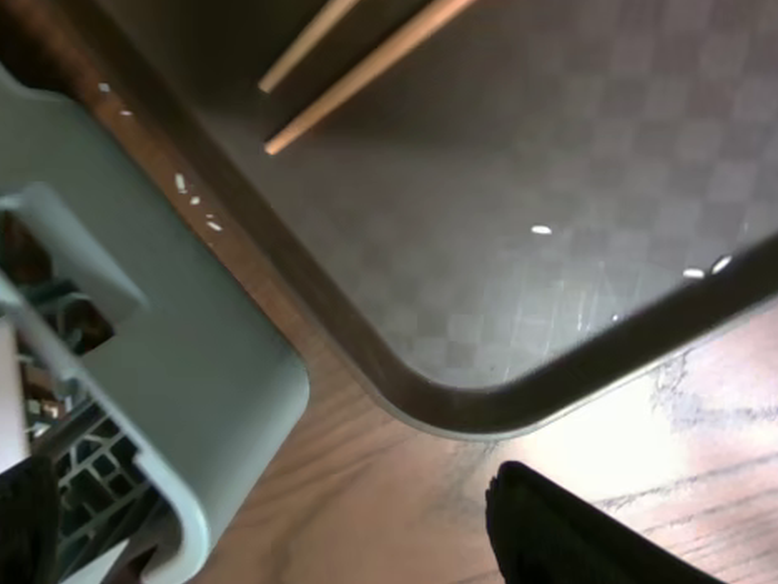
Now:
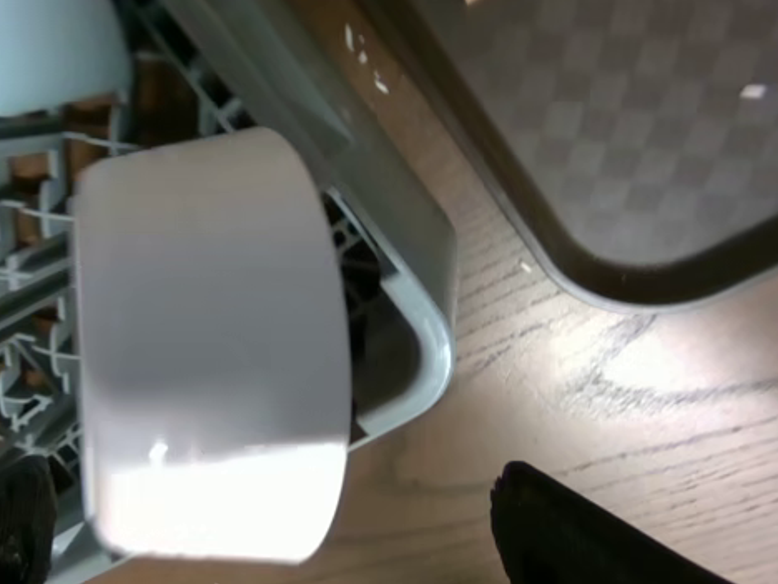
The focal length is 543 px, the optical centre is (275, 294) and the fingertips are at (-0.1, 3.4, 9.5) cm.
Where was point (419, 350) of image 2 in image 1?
[178, 520]
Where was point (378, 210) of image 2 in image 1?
[138, 390]
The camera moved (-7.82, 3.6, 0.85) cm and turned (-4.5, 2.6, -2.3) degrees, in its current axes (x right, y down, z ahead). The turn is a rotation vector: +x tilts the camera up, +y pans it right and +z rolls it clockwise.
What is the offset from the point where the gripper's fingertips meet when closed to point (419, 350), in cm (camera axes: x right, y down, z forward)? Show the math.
Match in image 1: (178, 520)
Lens distortion: small
With the camera's turn undone = (178, 520) rotated by (4.5, -2.6, 2.3) degrees = (147, 469)
Shift in x = 147 − 419 = -272 px
Pixels from centre = 147 − 275 = -128 px
Depth = (focal length × move right − pixels from centre × move ahead) ÷ shift = (543 × (-7.82) − (-128) × 0.85) ÷ (-272) = (-4246.26 − (-108.8)) ÷ (-272) = -4137.46 ÷ (-272) = 15.2 cm
Right of the camera = (x − centre x) × depth ÷ focal length = (419 − 275) × 15.2 ÷ 543 = 4.0 cm
Down from the camera = (y − centre y) × depth ÷ focal length = (350 − 294) × 15.2 ÷ 543 = 1.6 cm
From the fingertips = (right, down, depth) − fingertips = (4.0, 1.6, 15.2) − (-0.1, 3.4, 9.5) = (4.1, -1.8, 5.7) cm
Between the fingers? no
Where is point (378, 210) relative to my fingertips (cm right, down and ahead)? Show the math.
Match in image 1: (138, 390)
Lens distortion: small
With the camera's turn undone = (138, 390) rotated by (4.5, -2.6, 2.3) degrees = (110, 341)
Shift in x = 110 − 378 = -268 px
Pixels from centre = 110 − 275 = -165 px
Depth = (focal length × move right − pixels from centre × move ahead) ÷ shift = (543 × (-7.82) − (-165) × 0.85) ÷ (-268) = (-4246.26 − (-140.25)) ÷ (-268) = -4106.01 ÷ (-268) = 15.3 cm
Right of the camera = (x − centre x) × depth ÷ focal length = (378 − 275) × 15.3 ÷ 543 = 2.9 cm
Down from the camera = (y − centre y) × depth ÷ focal length = (210 − 294) × 15.3 ÷ 543 = -2.4 cm
From the fingertips = (right, down, depth) − fingertips = (2.9, -2.4, 15.3) − (-0.1, 3.4, 9.5) = (3.0, -5.8, 5.8) cm
Between the fingers? no
